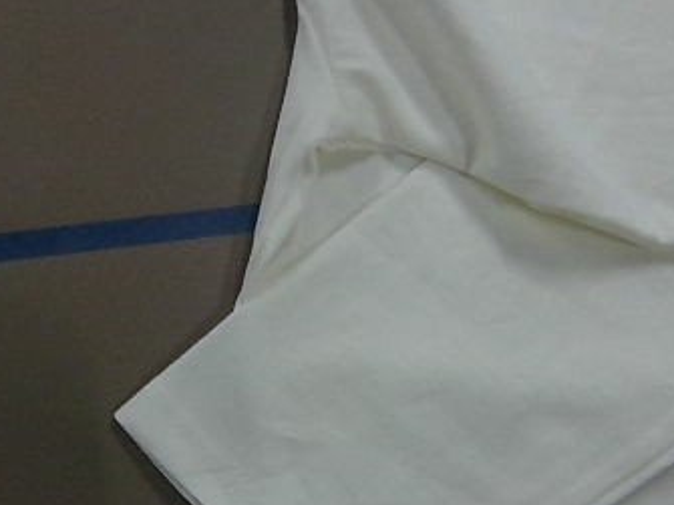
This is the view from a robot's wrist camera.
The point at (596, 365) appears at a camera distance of 318 millimetres.
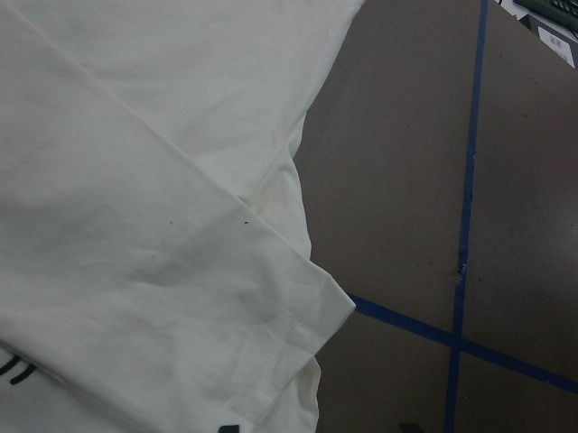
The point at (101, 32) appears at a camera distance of 243 millimetres.
